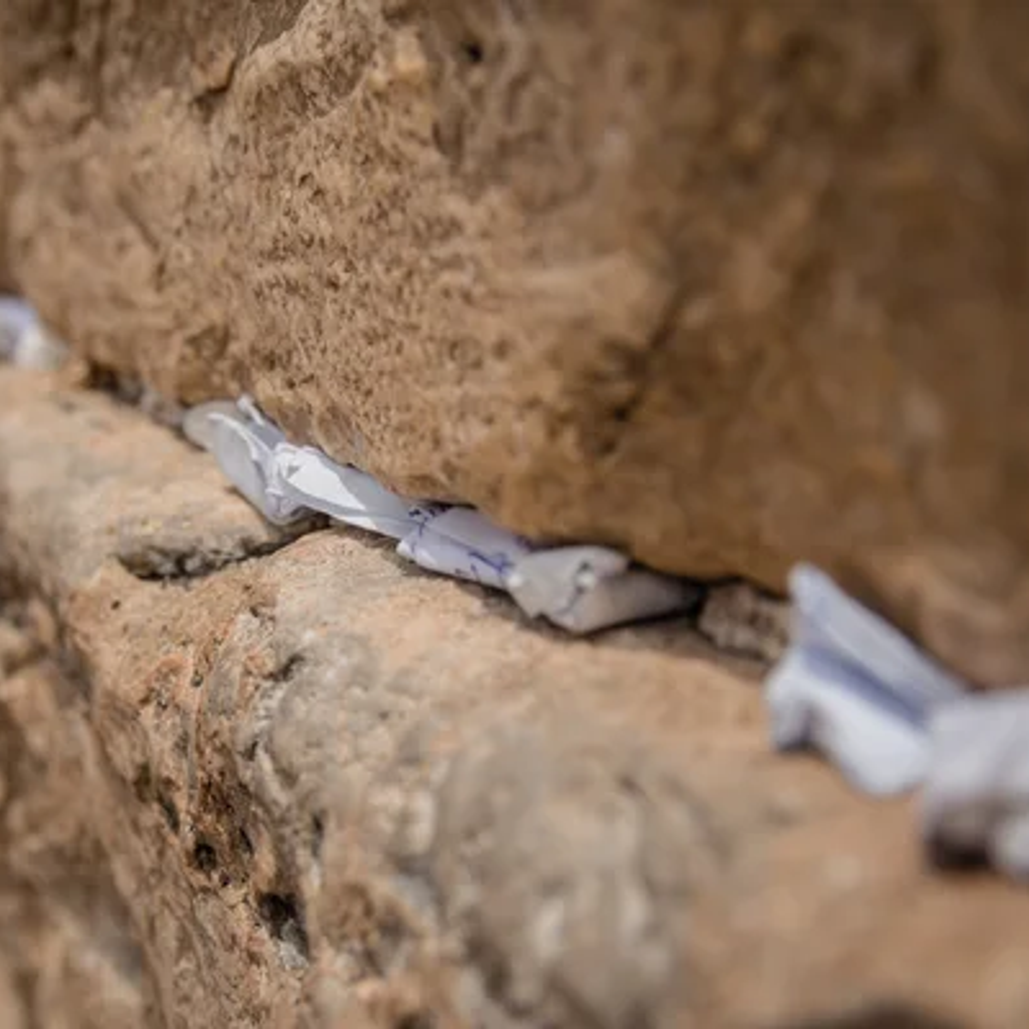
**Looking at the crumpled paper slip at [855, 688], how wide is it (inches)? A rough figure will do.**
1 in

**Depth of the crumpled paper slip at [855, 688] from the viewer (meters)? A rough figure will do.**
0.31 m

